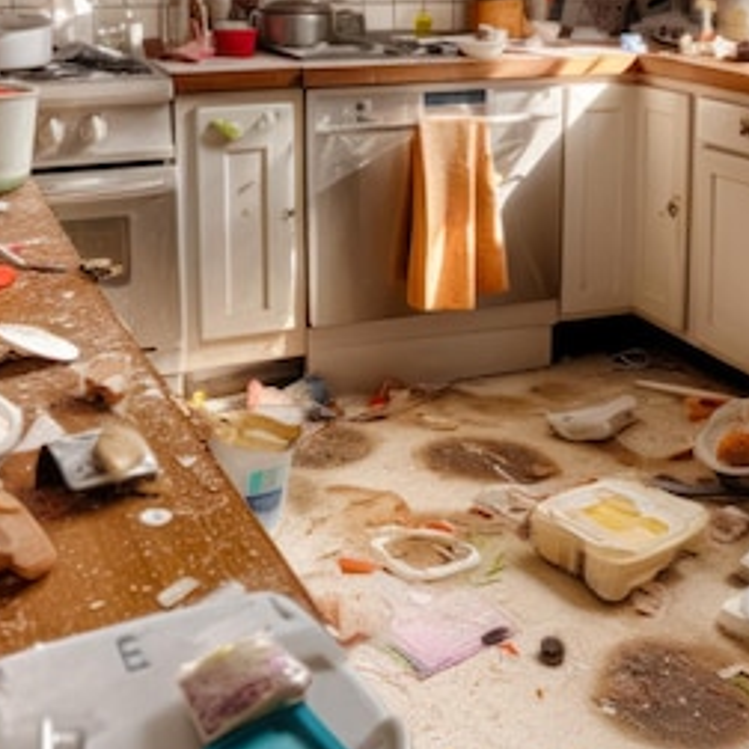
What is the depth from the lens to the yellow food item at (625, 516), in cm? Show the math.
Opposite edges: (582, 507), (669, 529)
Real size parallel to the image plane ~ 17.7 cm
Apparent size = sqrt((669 - 582)**2 + (529 - 507)**2) = 90 px
Focal length ~ 1370 px
Depth = focal length * real size / apparent size = 1370 * 17.7 / 90 = 269.4 cm
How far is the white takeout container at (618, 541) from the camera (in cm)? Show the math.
Opposite edges: (528, 524), (708, 524)
Real size parallel to the image plane ~ 35.1 cm
Apparent size = 708 - 528 = 180 px
Depth = focal length * real size / apparent size = 1370 * 35.1 / 180 = 267.1 cm
